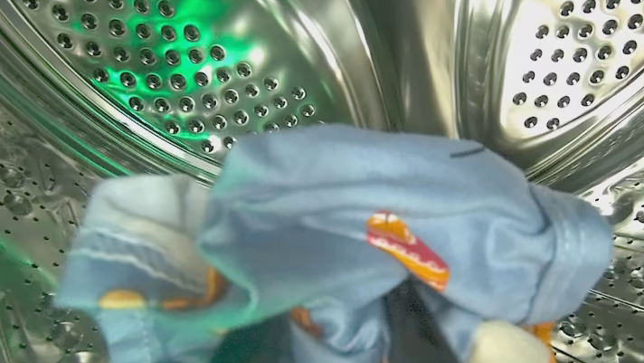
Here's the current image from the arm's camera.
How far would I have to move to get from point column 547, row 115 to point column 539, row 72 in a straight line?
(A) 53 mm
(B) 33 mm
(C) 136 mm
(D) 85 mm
B
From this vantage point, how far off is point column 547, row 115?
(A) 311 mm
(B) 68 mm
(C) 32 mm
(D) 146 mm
A
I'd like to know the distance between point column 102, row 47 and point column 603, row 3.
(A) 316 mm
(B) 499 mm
A
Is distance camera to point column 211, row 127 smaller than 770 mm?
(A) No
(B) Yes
B
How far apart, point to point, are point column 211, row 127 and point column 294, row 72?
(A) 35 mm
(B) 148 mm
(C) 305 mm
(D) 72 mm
D
